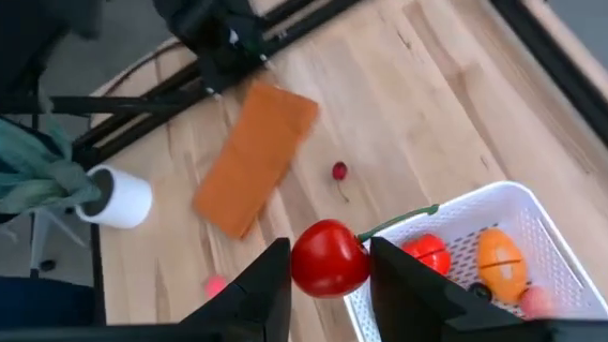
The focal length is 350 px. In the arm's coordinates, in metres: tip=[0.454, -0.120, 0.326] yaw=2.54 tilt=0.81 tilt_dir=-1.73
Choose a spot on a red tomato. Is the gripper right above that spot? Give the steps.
Red tomato: at (331, 263)
Spot straight below the gripper: (335, 253)
Offset right in the picture ≈ 0.003 m
Offset up in the picture ≈ -0.006 m
Picture right, in the arm's axes = (cos(yaw), sin(yaw)) = (cos(2.54), sin(2.54)) = (-0.824, 0.566)
Picture up, in the arm's axes = (-sin(yaw), cos(yaw)) = (-0.566, -0.824)
Move = offset right · picture right + offset up · picture up = 0.003 · (-0.824, 0.566) + (-0.006) · (-0.566, -0.824) = (0.001, 0.007) m
New position = tip + move = (0.454, -0.120) + (0.001, 0.007) = (0.455, -0.113) m
Distance to move = √(0.001² + 0.007²) = 0.007 m
Lined up (within 0.02 m)? 0.007 < 0.02, so yes
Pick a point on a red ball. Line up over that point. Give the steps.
Red ball: at (338, 167)
Spot straight below the gripper: (335, 253)
Offset right in the picture ≈ -0.091 m
Offset up in the picture ≈ 0.173 m
Picture right, in the arm's axes = (cos(yaw), sin(yaw)) = (cos(2.54), sin(2.54)) = (-0.824, 0.566)
Picture up, in the arm's axes = (-sin(yaw), cos(yaw)) = (-0.566, -0.824)
Move = offset right · picture right + offset up · picture up = -0.091 · (-0.824, 0.566) + 0.173 · (-0.566, -0.824) = (-0.023, -0.194) m
New position = tip + move = (0.454, -0.120) + (-0.023, -0.194) = (0.431, -0.314) m
Distance to move = √((-0.023)² + (-0.194)²) = 0.195 m
Lined up before moving (within 0.02 m)? 0.195 ≥ 0.02, so no
